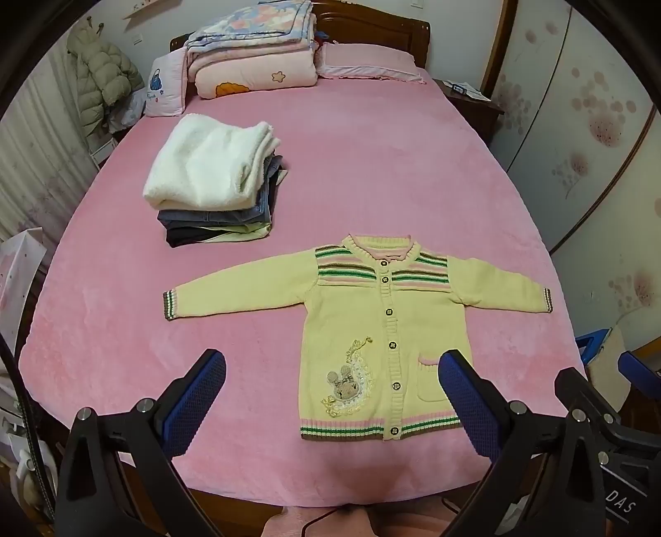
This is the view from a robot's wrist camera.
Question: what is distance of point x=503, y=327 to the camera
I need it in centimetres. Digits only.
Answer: 43.1

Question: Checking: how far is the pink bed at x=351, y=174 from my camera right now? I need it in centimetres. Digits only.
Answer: 64.9

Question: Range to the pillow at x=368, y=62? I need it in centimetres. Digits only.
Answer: 101.9

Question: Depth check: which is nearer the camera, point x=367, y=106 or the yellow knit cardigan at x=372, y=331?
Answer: yellow knit cardigan at x=372, y=331

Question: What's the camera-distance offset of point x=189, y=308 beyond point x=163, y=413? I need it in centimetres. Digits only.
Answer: 37.6

